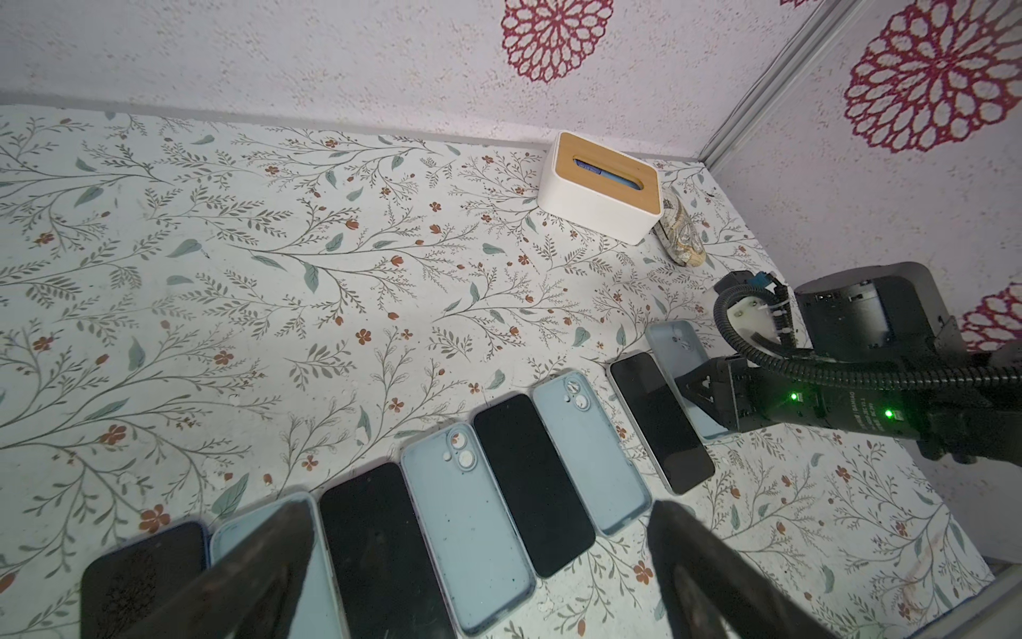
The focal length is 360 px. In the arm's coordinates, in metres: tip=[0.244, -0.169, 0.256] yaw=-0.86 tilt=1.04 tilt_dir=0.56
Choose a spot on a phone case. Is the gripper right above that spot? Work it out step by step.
Phone case: pixel (314, 606)
Going straight down, the gripper lands at: (404, 547)
Offset right in the image: about -0.062 m
Offset up in the image: about -0.035 m
Image right, in the arm's axes = (cos(yaw), sin(yaw)) = (cos(-0.86), sin(-0.86)) = (0.652, -0.758)
Image up, in the arm's axes = (-sin(yaw), cos(yaw)) = (0.758, 0.652)
Move = offset right * image right + offset up * image up = -0.062 * (0.652, -0.758) + (-0.035) * (0.758, 0.652) = (-0.067, 0.024) m
Goal = tip + move = (0.244, -0.169) + (-0.067, 0.024) = (0.177, -0.145) m
Length of the move = sqrt((-0.067)^2 + 0.024^2) = 0.071 m
Lined up (within 0.02 m)? 0.071 >= 0.02, so no
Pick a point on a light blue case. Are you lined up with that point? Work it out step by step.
Light blue case: pixel (608, 482)
Going straight down, the gripper lands at: (404, 547)
Offset right in the image: about 0.205 m
Offset up in the image: about 0.053 m
Image right, in the arm's axes = (cos(yaw), sin(yaw)) = (cos(-0.86), sin(-0.86)) = (0.652, -0.758)
Image up, in the arm's axes = (-sin(yaw), cos(yaw)) = (0.758, 0.652)
Move = offset right * image right + offset up * image up = 0.205 * (0.652, -0.758) + 0.053 * (0.758, 0.652) = (0.174, -0.121) m
Goal = tip + move = (0.244, -0.169) + (0.174, -0.121) = (0.418, -0.290) m
Length of the move = sqrt(0.174^2 + (-0.121)^2) = 0.212 m
Lined up (within 0.02 m)? 0.212 >= 0.02, so no
